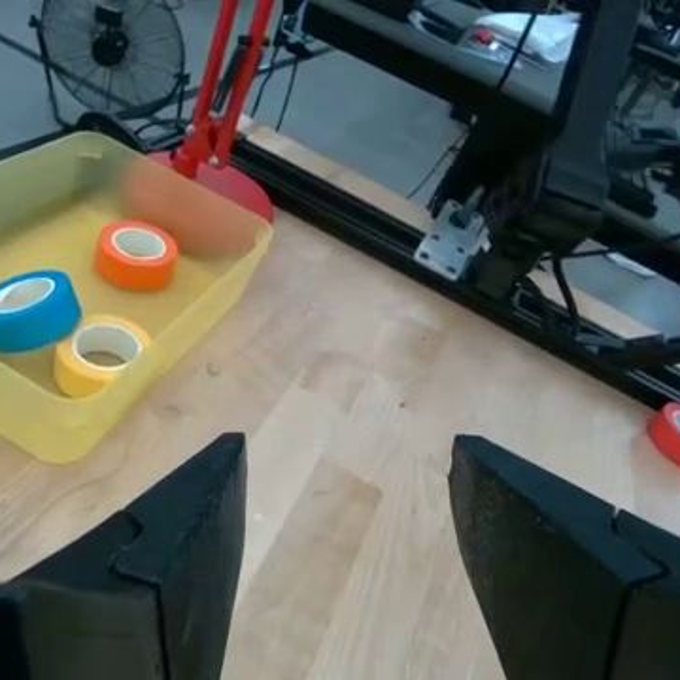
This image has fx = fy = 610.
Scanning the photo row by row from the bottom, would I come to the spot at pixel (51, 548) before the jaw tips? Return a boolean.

True

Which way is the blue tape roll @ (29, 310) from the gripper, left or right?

Left

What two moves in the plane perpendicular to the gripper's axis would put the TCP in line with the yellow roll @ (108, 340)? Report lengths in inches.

Left 5.1 in / down 3.1 in

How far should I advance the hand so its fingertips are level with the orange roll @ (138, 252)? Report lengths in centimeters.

~39.4 cm

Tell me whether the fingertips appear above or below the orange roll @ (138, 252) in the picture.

Below

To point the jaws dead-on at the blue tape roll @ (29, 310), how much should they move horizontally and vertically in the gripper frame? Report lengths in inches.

Left 6.5 in / down 1.9 in

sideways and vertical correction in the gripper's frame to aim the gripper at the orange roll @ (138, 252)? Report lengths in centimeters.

Left 13.2 cm / down 4.2 cm

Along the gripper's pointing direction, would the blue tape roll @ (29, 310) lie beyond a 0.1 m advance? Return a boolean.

True

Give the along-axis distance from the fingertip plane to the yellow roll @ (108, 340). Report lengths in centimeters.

~28.4 cm

